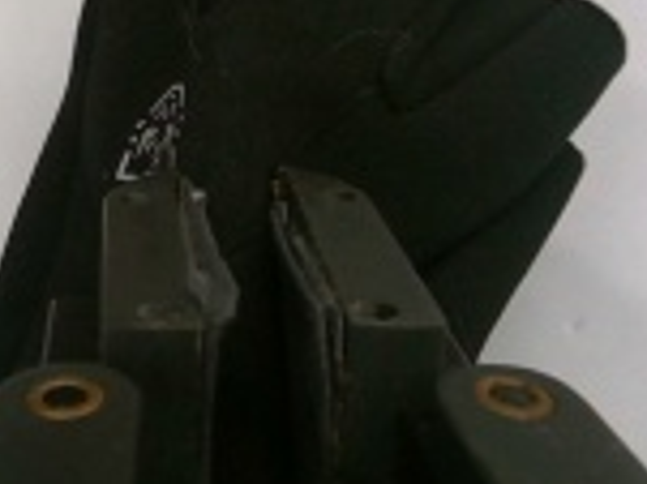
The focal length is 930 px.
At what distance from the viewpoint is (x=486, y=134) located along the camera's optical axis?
13.5cm

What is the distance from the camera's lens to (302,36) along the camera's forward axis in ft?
0.400

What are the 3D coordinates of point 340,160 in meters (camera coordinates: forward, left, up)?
(0.123, -0.002, 0.011)

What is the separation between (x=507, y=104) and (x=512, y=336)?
49 mm

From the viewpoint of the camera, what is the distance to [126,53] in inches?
4.26

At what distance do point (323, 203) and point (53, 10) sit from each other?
117 mm

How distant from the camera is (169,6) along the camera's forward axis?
111mm

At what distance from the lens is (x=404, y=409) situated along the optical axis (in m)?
0.080

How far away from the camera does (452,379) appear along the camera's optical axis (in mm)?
79

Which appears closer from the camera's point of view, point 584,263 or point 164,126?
point 164,126

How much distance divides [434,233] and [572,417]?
0.183ft

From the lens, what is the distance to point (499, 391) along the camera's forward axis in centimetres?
8.0

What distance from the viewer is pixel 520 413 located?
0.250 ft

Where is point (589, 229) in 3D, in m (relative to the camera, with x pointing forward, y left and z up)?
(0.183, -0.047, 0.003)

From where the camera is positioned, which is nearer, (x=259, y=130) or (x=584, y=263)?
(x=259, y=130)

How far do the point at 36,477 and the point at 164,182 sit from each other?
0.154ft

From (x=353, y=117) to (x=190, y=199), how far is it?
1.30 inches

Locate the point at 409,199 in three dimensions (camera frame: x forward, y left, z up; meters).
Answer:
(0.128, -0.011, 0.006)

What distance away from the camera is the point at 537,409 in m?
0.077
